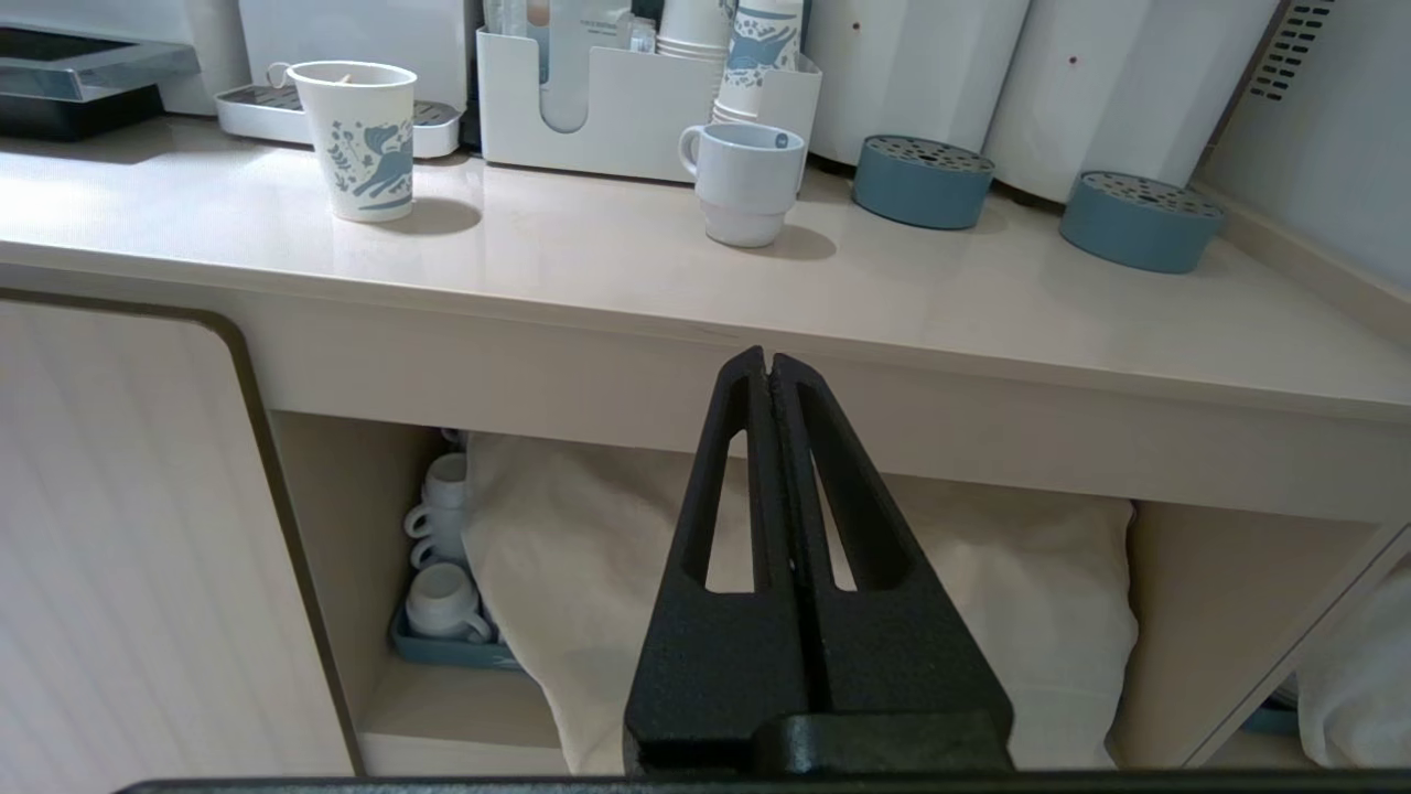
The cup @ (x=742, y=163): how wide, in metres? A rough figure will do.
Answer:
0.07 m
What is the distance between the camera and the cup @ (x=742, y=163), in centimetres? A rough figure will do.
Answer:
49 cm
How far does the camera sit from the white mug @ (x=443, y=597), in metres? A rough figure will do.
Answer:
0.75 m
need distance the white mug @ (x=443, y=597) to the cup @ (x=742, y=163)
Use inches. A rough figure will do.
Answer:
21 in
